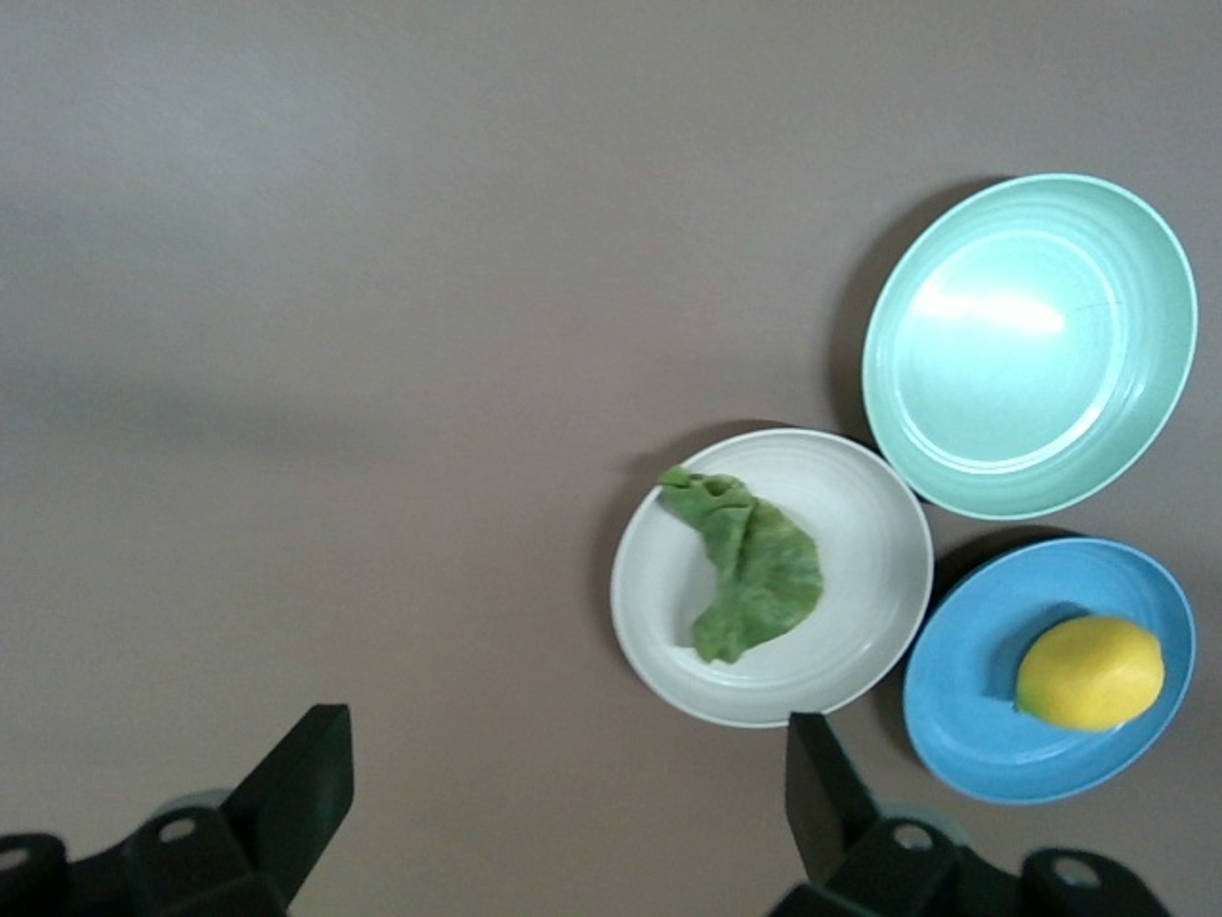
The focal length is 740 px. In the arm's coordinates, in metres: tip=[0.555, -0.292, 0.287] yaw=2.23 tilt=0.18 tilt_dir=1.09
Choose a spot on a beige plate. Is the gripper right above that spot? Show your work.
Beige plate: at (863, 633)
Going straight down, the gripper lands at: (563, 452)
Offset right in the image ≈ 0.187 m
Offset up in the image ≈ -0.122 m
Image right, in the arm's axes = (cos(yaw), sin(yaw)) = (cos(2.23), sin(2.23)) = (-0.612, 0.790)
Image up, in the arm's axes = (-sin(yaw), cos(yaw)) = (-0.790, -0.612)
Move = offset right · image right + offset up · image up = 0.187 · (-0.612, 0.790) + (-0.122) · (-0.790, -0.612) = (-0.018, 0.222) m
New position = tip + move = (0.555, -0.292) + (-0.018, 0.222) = (0.537, -0.070) m
Length of the move = √((-0.018)² + 0.222²) = 0.223 m
Lined up (within 0.02 m)? 0.223 ≥ 0.02, so no
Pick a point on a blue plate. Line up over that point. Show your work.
Blue plate: at (965, 717)
Going straight down, the gripper lands at: (563, 452)
Offset right in the image ≈ 0.266 m
Offset up in the image ≈ -0.195 m
Image right, in the arm's axes = (cos(yaw), sin(yaw)) = (cos(2.23), sin(2.23)) = (-0.612, 0.790)
Image up, in the arm's axes = (-sin(yaw), cos(yaw)) = (-0.790, -0.612)
Move = offset right · image right + offset up · image up = 0.266 · (-0.612, 0.790) + (-0.195) · (-0.790, -0.612) = (-0.009, 0.329) m
New position = tip + move = (0.555, -0.292) + (-0.009, 0.329) = (0.546, 0.037) m
Length of the move = √((-0.009)² + 0.329²) = 0.329 m
Lined up to begin with (within 0.02 m)? 0.329 ≥ 0.02, so no
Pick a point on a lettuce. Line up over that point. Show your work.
Lettuce: at (749, 562)
Going straight down, the gripper lands at: (563, 452)
Offset right in the image ≈ 0.111 m
Offset up in the image ≈ -0.069 m
Image right, in the arm's axes = (cos(yaw), sin(yaw)) = (cos(2.23), sin(2.23)) = (-0.612, 0.790)
Image up, in the arm's axes = (-sin(yaw), cos(yaw)) = (-0.790, -0.612)
Move = offset right · image right + offset up · image up = 0.111 · (-0.612, 0.790) + (-0.069) · (-0.790, -0.612) = (-0.013, 0.130) m
New position = tip + move = (0.555, -0.292) + (-0.013, 0.130) = (0.542, -0.162) m
Length of the move = √((-0.013)² + 0.130²) = 0.131 m
Lined up to begin with (within 0.02 m)? 0.131 ≥ 0.02, so no
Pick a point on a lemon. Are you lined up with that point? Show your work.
Lemon: at (1089, 673)
Going straight down, the gripper lands at: (563, 452)
Offset right in the image ≈ 0.315 m
Offset up in the image ≈ -0.139 m
Image right, in the arm's axes = (cos(yaw), sin(yaw)) = (cos(2.23), sin(2.23)) = (-0.612, 0.790)
Image up, in the arm's axes = (-sin(yaw), cos(yaw)) = (-0.790, -0.612)
Move = offset right · image right + offset up · image up = 0.315 · (-0.612, 0.790) + (-0.139) · (-0.790, -0.612) = (-0.083, 0.334) m
New position = tip + move = (0.555, -0.292) + (-0.083, 0.334) = (0.472, 0.042) m
Length of the move = √((-0.083)² + 0.334²) = 0.344 m
Lined up (within 0.02 m)? 0.344 ≥ 0.02, so no
